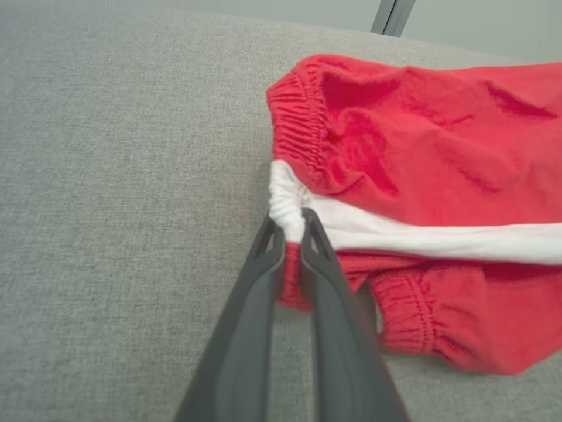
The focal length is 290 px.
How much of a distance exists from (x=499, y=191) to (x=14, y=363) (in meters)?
0.214

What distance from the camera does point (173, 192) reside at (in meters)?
0.146

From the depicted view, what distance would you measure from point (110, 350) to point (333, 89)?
14.0 cm

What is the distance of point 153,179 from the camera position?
149mm

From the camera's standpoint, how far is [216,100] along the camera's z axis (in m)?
0.191

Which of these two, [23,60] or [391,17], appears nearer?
[23,60]

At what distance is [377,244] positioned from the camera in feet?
0.372

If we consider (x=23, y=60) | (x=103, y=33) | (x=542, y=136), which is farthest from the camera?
(x=103, y=33)

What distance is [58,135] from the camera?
15.9cm

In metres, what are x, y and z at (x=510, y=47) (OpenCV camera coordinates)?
(0.558, -0.397, 0.655)

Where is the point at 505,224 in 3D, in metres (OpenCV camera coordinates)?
(0.105, 0.006, 0.130)

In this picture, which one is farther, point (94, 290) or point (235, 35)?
point (235, 35)

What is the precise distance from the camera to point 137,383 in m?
0.104

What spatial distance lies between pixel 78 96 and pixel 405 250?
21.2 cm

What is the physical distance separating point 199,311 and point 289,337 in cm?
3.9

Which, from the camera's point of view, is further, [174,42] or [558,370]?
[174,42]

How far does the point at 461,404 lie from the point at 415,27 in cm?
74.6

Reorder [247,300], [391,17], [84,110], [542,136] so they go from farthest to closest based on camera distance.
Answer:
[391,17] > [84,110] > [542,136] > [247,300]

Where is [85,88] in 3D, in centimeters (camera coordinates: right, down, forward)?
(-13.0, -8.1, 18.4)

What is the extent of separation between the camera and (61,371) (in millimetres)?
102

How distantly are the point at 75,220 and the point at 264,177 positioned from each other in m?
0.094

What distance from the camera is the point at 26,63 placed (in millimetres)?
196

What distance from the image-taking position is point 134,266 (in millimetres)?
124
